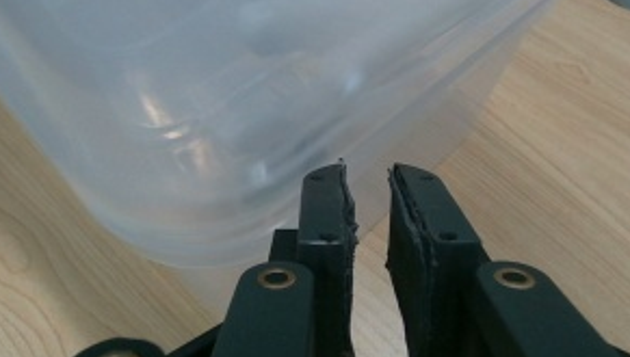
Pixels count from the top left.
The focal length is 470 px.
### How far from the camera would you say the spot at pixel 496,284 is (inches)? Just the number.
2.7

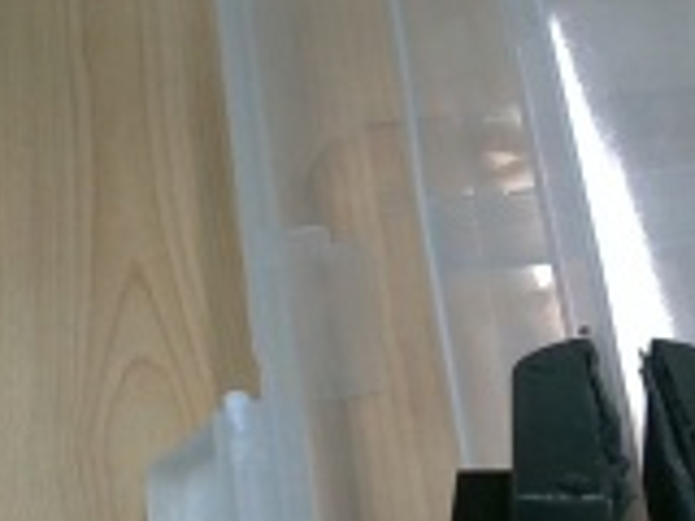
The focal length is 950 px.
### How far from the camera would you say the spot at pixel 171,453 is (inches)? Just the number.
11.0

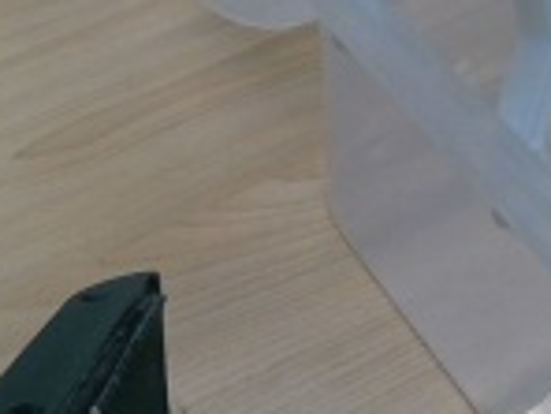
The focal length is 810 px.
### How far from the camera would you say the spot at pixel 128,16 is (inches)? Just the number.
12.7

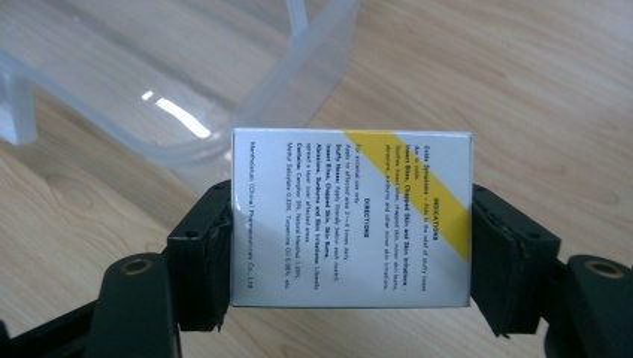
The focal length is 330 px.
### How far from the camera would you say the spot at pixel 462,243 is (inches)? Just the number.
3.2

